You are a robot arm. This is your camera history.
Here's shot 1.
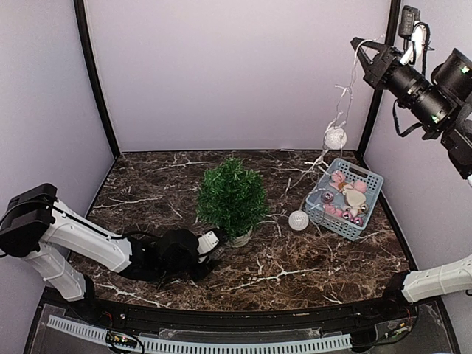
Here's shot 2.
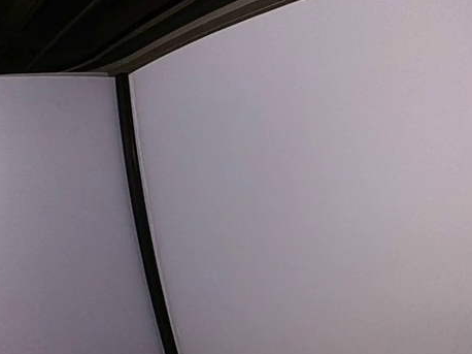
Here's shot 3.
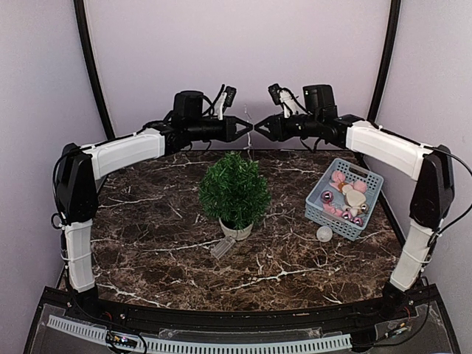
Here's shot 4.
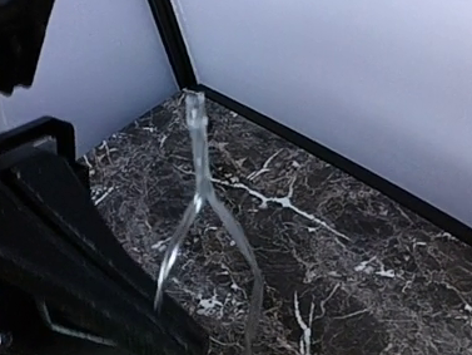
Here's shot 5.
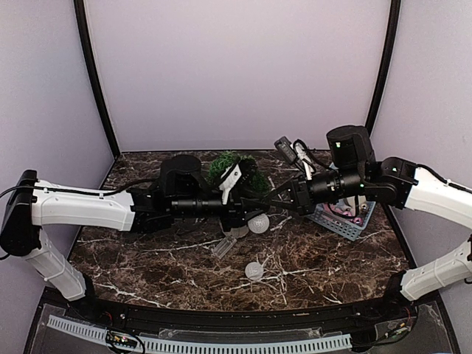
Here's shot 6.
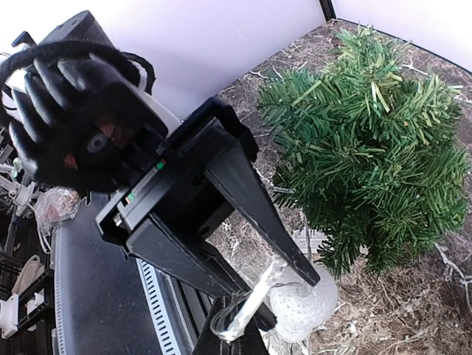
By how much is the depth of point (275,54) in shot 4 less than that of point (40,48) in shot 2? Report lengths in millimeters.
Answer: 2703 millimeters.
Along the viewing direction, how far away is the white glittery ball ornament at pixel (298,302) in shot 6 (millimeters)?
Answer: 140 millimeters.
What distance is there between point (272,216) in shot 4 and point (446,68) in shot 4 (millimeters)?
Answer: 267 millimeters.
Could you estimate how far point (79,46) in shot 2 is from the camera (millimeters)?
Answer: 3495 millimeters.
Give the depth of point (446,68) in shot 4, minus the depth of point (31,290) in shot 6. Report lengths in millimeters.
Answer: -251 millimeters.
